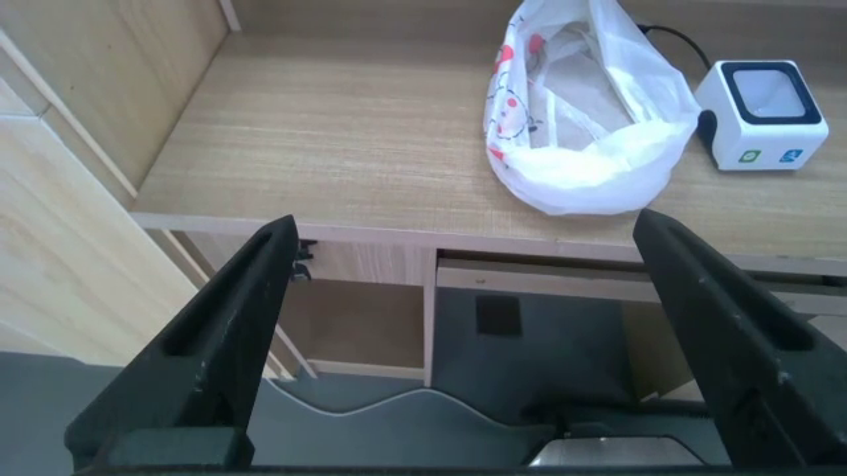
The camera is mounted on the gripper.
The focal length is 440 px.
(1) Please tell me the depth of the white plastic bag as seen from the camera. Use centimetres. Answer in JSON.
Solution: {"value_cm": 51.9}
